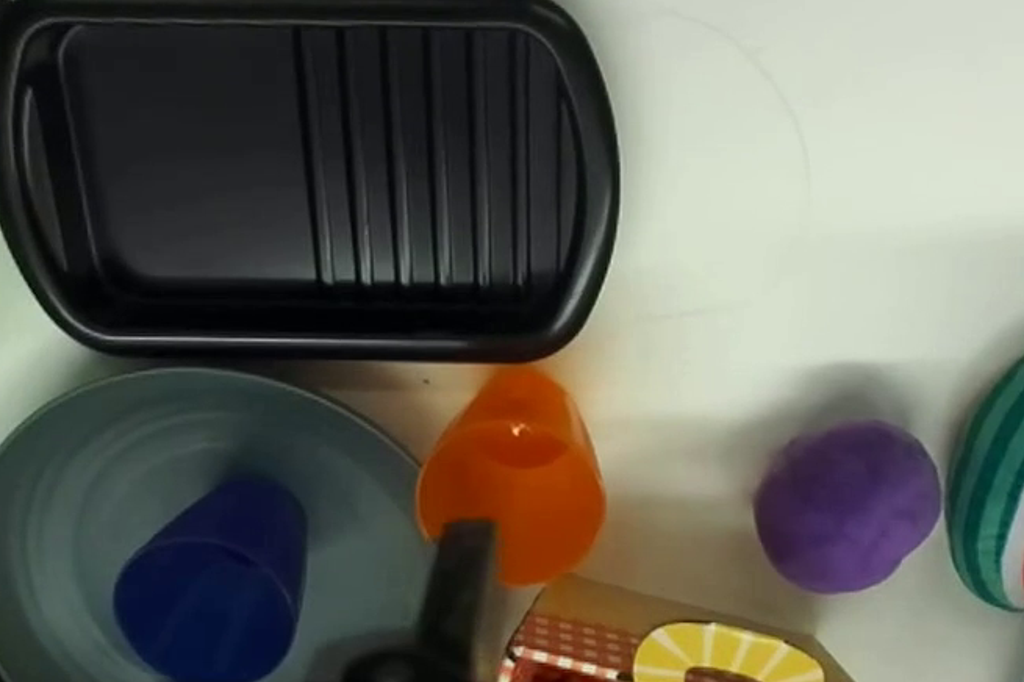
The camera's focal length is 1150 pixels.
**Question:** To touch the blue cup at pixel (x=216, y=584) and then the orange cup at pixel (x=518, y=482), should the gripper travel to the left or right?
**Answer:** Right.

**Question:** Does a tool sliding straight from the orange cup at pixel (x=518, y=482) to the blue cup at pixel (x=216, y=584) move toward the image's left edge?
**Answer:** Yes.

